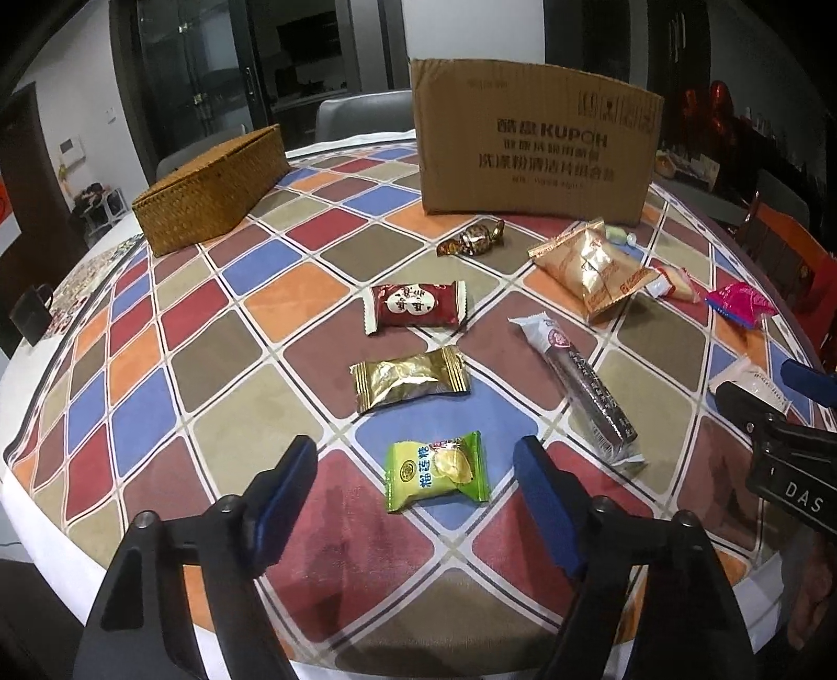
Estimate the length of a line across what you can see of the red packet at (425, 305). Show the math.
True span ≈ 6.1 cm
Edges: (364, 310), (466, 302)
Span in the image = √((466 - 364)² + (310 - 302)²) = 102 px
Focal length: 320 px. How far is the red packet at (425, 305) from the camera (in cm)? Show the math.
Distance from the camera = focal length × true span / span in the image = 320 × 6.1 / 102 = 19.1 cm
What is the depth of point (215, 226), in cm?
31.0
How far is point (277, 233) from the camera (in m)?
0.296
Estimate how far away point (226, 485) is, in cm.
13.2
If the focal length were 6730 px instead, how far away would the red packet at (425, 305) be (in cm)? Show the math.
Distance from the camera = focal length × true span / span in the image = 6730 × 6.1 / 102 = 402.5 cm
